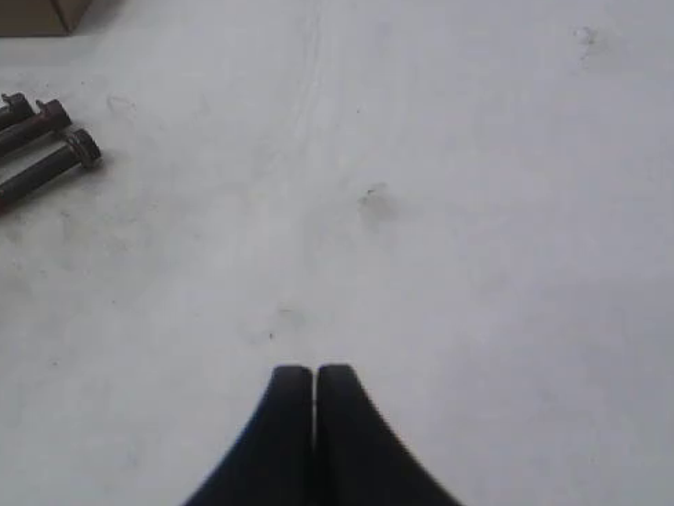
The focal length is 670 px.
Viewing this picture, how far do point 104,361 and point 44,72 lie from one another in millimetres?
188

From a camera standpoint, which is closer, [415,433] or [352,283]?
[415,433]

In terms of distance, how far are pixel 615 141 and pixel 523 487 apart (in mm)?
159

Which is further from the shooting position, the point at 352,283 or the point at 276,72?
the point at 276,72

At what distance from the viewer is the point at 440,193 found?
28.0cm

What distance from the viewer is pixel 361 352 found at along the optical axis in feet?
0.77

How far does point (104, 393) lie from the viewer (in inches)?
9.12

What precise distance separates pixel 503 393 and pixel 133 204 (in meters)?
0.17

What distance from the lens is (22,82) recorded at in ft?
1.14

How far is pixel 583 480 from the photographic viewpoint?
0.21 meters

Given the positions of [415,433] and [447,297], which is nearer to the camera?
[415,433]

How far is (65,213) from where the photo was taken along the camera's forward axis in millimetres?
286

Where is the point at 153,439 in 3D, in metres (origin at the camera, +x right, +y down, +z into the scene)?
(-0.059, 0.060, 0.220)

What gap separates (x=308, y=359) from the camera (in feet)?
0.77

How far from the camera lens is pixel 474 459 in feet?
0.69

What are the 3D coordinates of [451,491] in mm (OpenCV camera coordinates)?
(34, 70, 205)

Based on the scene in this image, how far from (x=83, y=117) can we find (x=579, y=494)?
26.6 cm

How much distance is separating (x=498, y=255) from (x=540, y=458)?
7.8 centimetres

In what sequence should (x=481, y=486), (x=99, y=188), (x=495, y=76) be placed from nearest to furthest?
(x=481, y=486), (x=99, y=188), (x=495, y=76)

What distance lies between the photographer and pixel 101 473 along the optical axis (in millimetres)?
215

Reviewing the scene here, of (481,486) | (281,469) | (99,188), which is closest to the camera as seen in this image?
(281,469)

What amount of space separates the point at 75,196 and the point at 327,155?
11.2 centimetres

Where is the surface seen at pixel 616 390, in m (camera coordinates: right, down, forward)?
(0.089, 0.044, 0.222)
